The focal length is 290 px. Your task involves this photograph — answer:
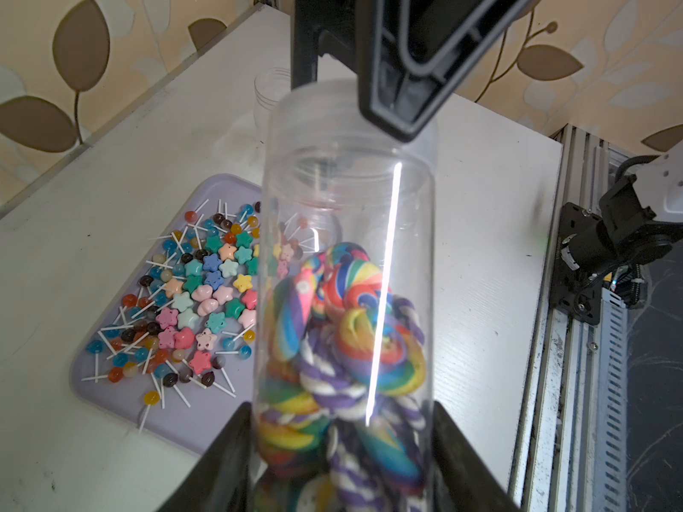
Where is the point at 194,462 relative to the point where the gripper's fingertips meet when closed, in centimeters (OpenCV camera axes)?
(-15.3, 15.2, 20.2)

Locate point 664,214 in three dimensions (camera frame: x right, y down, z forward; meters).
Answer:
(0.352, -0.043, 0.312)

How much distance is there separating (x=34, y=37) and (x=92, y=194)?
18.7cm

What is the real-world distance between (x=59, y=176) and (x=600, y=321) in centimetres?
81.3

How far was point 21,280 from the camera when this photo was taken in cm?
34.8

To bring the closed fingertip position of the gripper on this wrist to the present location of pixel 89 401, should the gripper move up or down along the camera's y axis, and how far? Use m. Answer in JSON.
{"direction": "down", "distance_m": 0.096}

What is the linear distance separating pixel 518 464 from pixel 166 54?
806 millimetres

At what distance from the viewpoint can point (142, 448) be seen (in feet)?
0.97

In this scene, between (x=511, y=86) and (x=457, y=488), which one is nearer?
(x=457, y=488)

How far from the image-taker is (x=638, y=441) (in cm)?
35.7

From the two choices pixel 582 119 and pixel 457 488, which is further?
pixel 582 119

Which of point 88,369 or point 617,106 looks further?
point 617,106

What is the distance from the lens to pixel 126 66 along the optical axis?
472 mm

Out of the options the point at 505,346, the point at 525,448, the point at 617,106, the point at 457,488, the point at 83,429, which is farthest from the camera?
the point at 617,106

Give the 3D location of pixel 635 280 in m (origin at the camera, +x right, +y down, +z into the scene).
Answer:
(0.453, 0.036, 0.440)

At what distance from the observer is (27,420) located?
0.29m

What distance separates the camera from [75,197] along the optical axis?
0.40 metres

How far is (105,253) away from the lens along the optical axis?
37.4 cm

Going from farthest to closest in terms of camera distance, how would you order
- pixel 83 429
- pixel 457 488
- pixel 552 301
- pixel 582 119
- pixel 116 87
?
pixel 582 119
pixel 116 87
pixel 552 301
pixel 83 429
pixel 457 488

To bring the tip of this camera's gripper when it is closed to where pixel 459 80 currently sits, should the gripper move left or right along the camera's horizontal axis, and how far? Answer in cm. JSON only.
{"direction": "right", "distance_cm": 3.2}

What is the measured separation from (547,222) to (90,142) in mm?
766

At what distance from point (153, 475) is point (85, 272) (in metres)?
0.24

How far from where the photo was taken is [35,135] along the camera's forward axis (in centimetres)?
40.1

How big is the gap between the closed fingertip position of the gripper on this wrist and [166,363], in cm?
31.2

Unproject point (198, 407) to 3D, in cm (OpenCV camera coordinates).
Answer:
(-15.8, 15.7, 31.6)

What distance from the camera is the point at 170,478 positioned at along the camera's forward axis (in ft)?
0.95

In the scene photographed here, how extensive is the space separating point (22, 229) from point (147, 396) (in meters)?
0.28
